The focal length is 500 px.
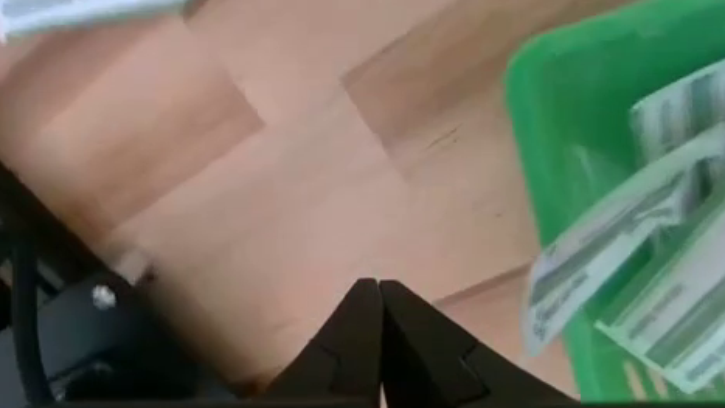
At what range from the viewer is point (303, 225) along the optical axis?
189mm

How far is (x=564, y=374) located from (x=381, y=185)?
11.1cm

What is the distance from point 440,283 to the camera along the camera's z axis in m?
0.194

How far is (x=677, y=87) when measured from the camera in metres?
0.138

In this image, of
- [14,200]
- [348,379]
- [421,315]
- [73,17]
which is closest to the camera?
[348,379]

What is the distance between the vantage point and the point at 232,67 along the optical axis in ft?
0.532

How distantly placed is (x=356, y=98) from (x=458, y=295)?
8.6 cm

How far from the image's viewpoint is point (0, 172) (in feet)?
0.614

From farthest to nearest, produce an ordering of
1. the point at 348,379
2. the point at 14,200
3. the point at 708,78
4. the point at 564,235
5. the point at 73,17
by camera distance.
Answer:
the point at 14,200 > the point at 73,17 > the point at 708,78 > the point at 564,235 > the point at 348,379

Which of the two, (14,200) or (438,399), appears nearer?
(438,399)

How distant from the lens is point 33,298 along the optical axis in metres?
0.187

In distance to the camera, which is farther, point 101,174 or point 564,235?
point 101,174

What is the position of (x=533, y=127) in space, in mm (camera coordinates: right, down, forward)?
(34, -15, 102)

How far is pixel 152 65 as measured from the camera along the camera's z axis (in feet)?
0.540

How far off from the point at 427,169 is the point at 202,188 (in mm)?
83

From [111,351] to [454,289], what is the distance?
0.140 metres

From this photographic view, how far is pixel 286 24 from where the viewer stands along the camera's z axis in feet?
0.503

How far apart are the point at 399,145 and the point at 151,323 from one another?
118 millimetres

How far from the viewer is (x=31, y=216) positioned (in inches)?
7.48

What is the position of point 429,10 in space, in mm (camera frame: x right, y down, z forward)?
(19, -56, 147)

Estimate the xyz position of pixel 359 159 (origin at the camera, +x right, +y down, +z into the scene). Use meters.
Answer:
(-0.001, -0.015, 0.173)

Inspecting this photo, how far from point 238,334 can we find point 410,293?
0.144m

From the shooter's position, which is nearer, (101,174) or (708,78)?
(708,78)
